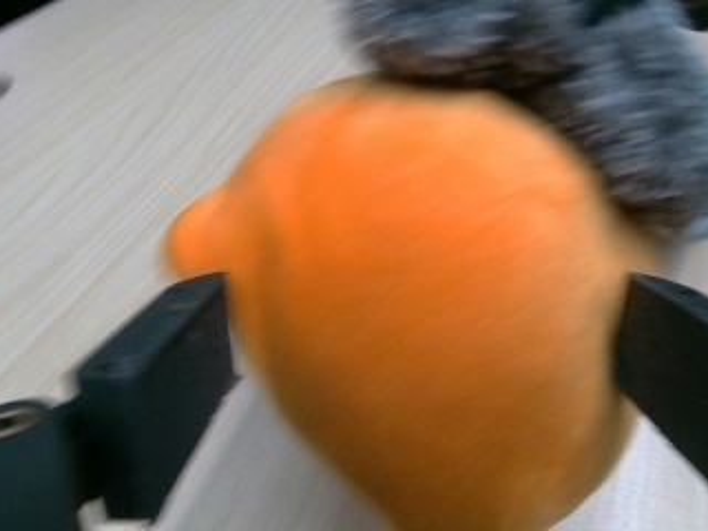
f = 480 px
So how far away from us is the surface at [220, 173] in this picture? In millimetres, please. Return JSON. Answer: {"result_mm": 277}
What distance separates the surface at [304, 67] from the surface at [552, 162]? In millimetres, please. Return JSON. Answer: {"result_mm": 290}
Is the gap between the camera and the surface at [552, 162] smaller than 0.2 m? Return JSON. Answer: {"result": true}
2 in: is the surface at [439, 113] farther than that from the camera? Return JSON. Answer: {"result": true}
